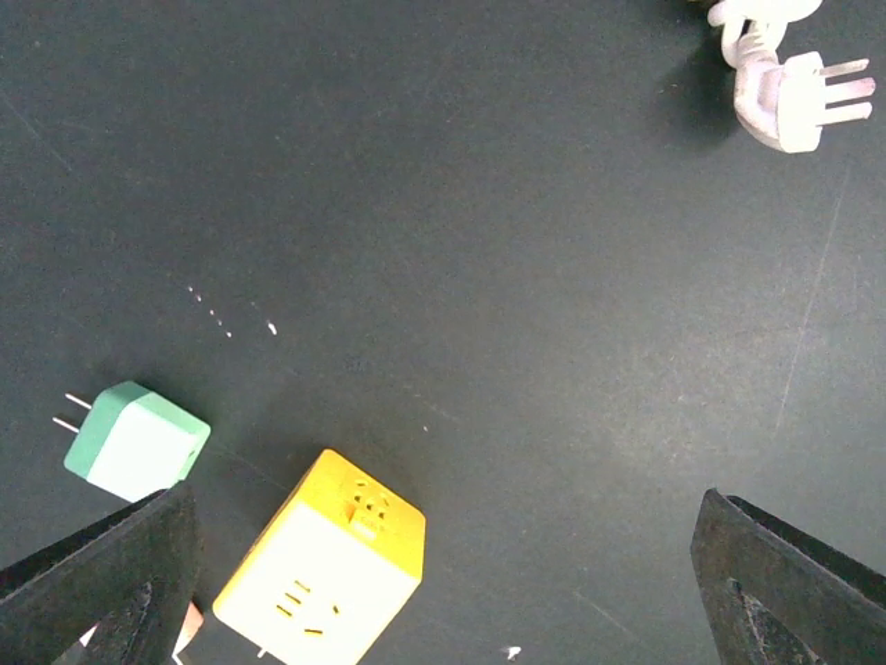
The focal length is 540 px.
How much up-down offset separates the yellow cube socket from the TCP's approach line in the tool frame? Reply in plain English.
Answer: I'd say 0.096m down.
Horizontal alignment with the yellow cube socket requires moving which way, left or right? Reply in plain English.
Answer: Confirmed: left.
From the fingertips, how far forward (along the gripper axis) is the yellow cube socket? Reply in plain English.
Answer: About 0.072m, forward only.
